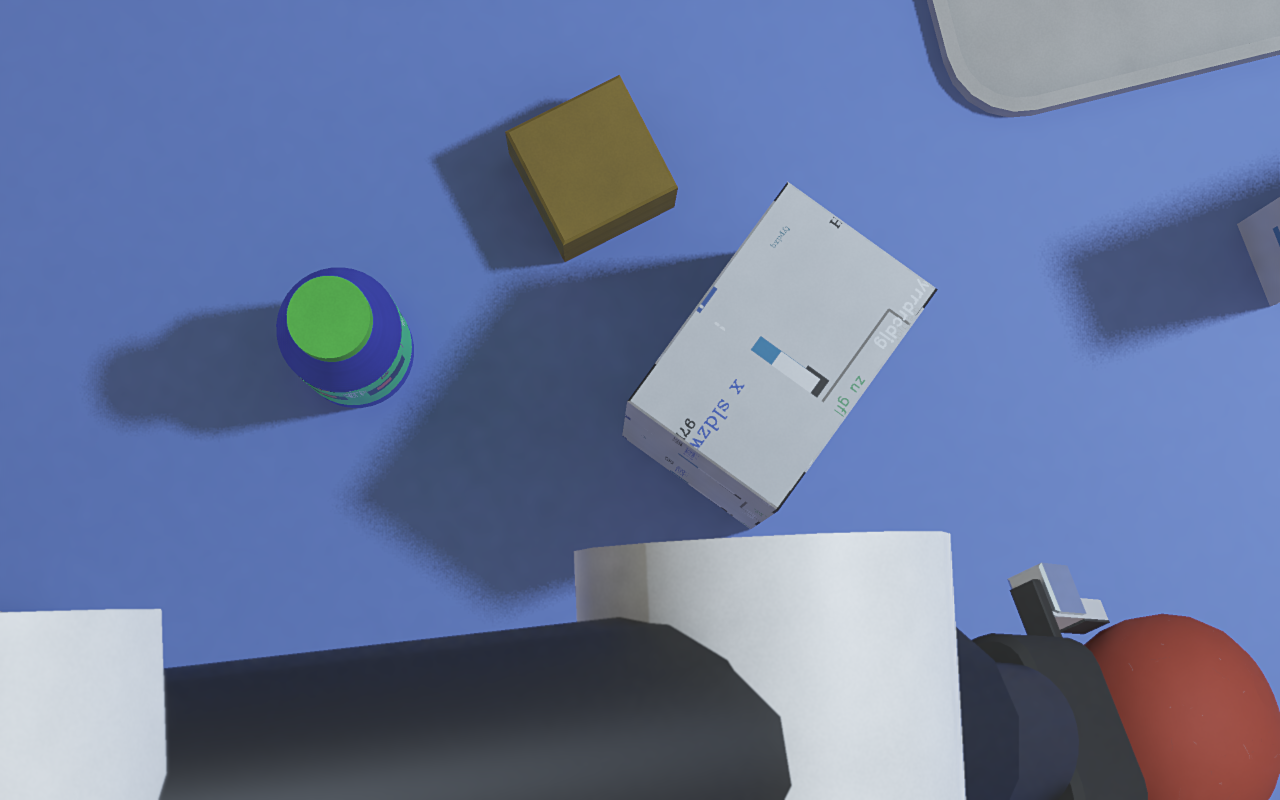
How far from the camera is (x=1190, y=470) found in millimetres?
1067

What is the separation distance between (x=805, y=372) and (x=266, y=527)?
265 millimetres

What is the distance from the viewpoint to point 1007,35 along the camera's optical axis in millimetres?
1079

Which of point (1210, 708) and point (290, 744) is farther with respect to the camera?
point (1210, 708)

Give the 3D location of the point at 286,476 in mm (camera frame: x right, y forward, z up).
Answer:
(-142, 1061, -31)

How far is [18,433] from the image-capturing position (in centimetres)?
106.0

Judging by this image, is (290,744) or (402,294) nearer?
(290,744)

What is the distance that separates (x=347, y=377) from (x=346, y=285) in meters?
0.042

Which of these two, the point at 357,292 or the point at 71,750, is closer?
the point at 71,750

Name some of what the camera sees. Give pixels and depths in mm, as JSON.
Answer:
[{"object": "box", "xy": [774, 357], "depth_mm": 905}]

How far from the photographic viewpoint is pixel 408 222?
1071 mm

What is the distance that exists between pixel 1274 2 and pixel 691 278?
0.870ft

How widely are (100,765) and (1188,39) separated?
0.702 m

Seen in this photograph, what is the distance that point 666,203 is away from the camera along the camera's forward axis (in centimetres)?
105.0

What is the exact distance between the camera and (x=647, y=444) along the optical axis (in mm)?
1016

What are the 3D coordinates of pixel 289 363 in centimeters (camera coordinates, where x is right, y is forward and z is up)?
(-13.1, 98.2, 1.4)

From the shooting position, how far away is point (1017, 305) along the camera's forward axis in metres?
1.072

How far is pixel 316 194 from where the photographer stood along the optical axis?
3.514 ft
